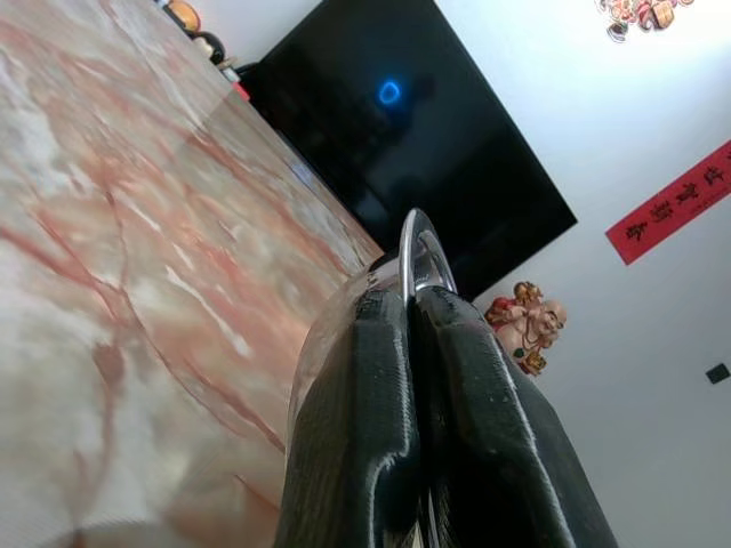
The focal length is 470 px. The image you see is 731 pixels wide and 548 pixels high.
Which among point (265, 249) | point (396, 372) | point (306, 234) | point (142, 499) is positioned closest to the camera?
point (396, 372)

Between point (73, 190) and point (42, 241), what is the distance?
0.056 metres

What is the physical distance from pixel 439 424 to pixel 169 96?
0.549 metres

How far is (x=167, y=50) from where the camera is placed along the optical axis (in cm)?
62.2

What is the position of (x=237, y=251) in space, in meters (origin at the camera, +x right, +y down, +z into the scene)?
(-0.114, -0.024, 0.389)

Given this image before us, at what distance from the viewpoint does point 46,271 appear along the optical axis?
0.207 metres

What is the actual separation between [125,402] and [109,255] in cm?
9.4

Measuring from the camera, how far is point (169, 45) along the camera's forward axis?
0.646m

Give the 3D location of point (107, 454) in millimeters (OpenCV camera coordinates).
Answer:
(-101, 67, 174)

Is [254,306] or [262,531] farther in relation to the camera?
[254,306]

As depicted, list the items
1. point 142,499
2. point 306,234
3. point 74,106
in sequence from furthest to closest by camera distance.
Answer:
point 306,234, point 74,106, point 142,499

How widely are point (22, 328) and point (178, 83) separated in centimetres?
47.9

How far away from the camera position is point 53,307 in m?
0.197

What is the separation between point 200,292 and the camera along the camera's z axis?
30.1cm

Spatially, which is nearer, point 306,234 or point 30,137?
point 30,137

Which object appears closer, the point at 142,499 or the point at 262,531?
the point at 142,499

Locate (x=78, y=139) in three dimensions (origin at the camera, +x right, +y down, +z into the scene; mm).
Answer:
(-193, -92, 297)

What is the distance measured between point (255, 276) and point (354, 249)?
1.261 ft

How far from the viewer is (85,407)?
17.9 centimetres

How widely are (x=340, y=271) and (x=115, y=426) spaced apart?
0.439 metres

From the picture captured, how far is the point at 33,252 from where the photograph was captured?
0.207 metres

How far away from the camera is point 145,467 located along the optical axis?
184 millimetres

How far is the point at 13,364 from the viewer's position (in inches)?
6.51
